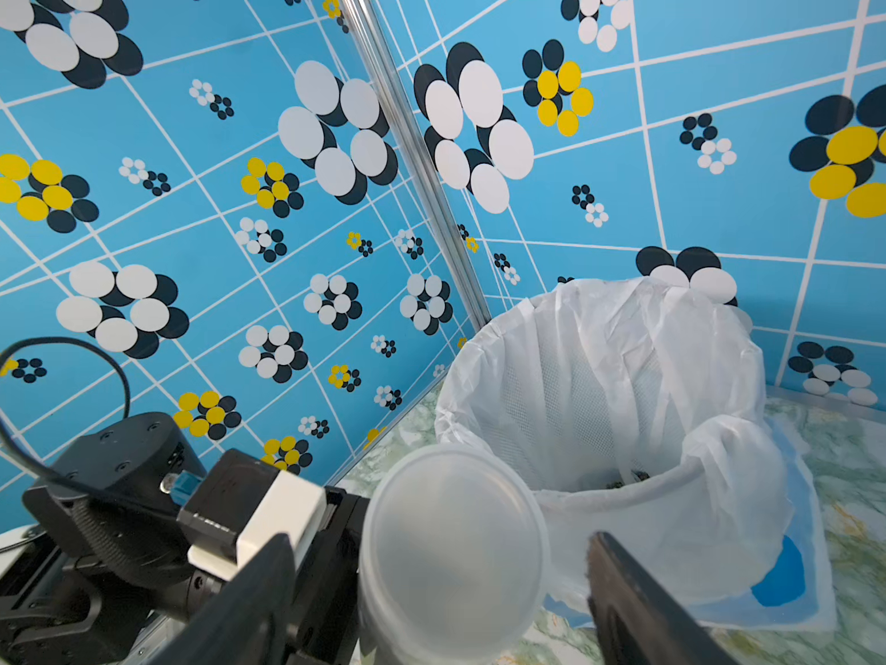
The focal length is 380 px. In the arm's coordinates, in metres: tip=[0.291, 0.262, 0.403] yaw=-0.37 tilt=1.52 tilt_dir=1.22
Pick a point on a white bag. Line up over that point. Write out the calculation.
White bag: pixel (605, 384)
Spot straight below the gripper: (456, 592)
Error right in the image ~ 0.117 m
Error up in the image ~ 0.286 m
Image right, in the arm's axes = (cos(yaw), sin(yaw)) = (cos(-0.37), sin(-0.37)) = (0.932, -0.362)
Image up, in the arm's axes = (-sin(yaw), cos(yaw)) = (0.362, 0.932)
Move = error right * image right + error up * image up = 0.117 * (0.932, -0.362) + 0.286 * (0.362, 0.932) = (0.213, 0.224) m
New position = tip + move = (0.291, 0.262) + (0.213, 0.224) = (0.504, 0.486) m
Length of the move = sqrt(0.213**2 + 0.224**2) = 0.309 m
Lined up already (within 0.02 m)? 0.309 >= 0.02, so no
